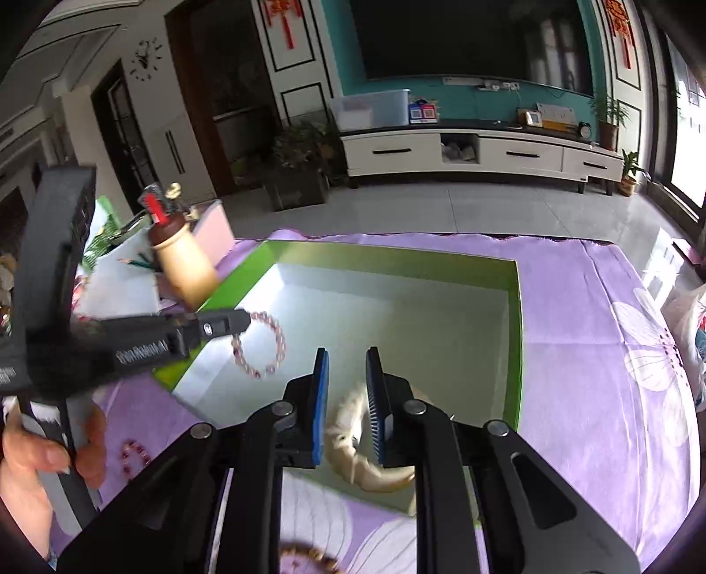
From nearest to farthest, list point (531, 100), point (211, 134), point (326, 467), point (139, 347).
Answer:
point (139, 347) < point (326, 467) < point (531, 100) < point (211, 134)

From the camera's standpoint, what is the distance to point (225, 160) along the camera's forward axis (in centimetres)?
230.8

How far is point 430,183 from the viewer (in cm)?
162.2

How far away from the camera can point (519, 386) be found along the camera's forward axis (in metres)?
0.125

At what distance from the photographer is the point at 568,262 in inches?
11.23

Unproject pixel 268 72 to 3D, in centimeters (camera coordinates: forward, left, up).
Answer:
(147.1, 59.4, 157.6)

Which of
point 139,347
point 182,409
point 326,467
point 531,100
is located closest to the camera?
point 139,347

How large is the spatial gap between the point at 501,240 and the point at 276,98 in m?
1.991

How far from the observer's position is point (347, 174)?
1726 mm

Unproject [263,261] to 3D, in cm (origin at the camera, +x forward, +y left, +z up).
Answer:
(31.3, 10.3, 3.1)

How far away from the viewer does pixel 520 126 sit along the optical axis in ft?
4.120

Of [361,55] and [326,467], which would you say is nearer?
[326,467]

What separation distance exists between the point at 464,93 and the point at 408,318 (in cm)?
184.4

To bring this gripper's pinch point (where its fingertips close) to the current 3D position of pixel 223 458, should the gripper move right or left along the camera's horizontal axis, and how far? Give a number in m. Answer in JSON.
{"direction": "left", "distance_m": 0.037}

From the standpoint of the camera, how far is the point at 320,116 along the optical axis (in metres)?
1.674

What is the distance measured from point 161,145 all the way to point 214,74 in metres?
1.496

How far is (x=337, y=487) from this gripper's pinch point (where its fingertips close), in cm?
11.6

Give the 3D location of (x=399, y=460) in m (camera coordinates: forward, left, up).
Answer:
(0.066, -0.015, -0.050)

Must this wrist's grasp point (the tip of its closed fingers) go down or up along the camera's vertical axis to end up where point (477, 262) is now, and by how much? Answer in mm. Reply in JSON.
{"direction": "up", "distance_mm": 58}

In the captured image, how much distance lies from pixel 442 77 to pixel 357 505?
200.2 cm

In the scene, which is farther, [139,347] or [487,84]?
[487,84]

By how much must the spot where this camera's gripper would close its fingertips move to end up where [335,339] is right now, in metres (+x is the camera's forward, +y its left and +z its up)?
(0.145, 0.015, -0.017)

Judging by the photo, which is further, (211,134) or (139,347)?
(211,134)

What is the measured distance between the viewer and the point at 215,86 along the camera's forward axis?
260.7 centimetres

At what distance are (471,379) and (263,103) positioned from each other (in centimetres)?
388.3

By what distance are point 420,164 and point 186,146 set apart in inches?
84.45

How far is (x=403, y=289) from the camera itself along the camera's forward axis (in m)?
0.278
